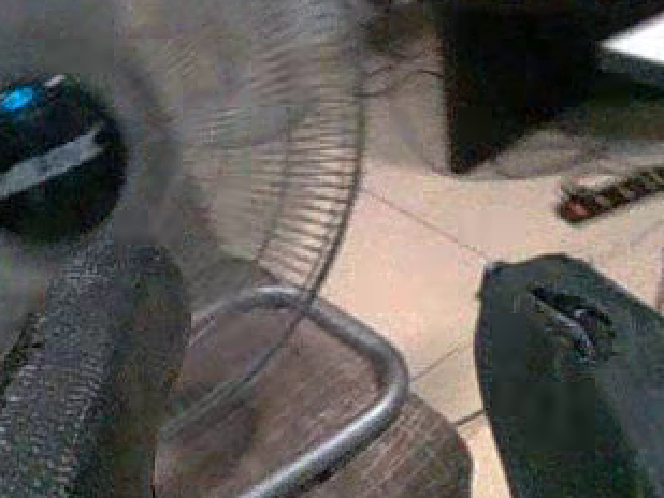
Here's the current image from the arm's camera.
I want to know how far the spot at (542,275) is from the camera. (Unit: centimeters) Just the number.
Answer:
9.3
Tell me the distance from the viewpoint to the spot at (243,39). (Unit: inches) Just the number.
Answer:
19.6
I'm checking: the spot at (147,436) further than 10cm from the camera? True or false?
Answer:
False
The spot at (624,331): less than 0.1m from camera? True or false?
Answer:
True
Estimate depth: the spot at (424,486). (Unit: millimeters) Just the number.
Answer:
645
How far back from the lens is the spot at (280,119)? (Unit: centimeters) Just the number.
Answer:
52.6
